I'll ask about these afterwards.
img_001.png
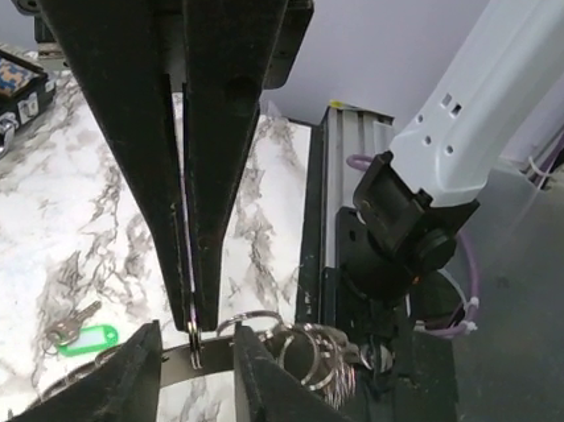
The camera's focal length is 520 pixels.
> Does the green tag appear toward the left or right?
Left
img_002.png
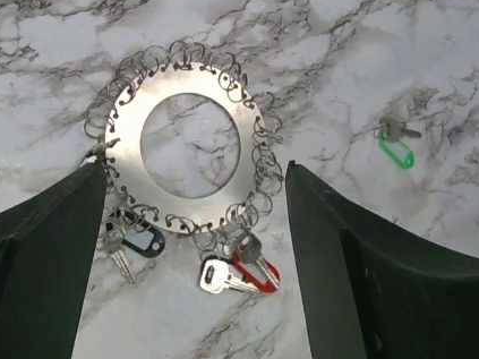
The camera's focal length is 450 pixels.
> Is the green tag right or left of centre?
Right
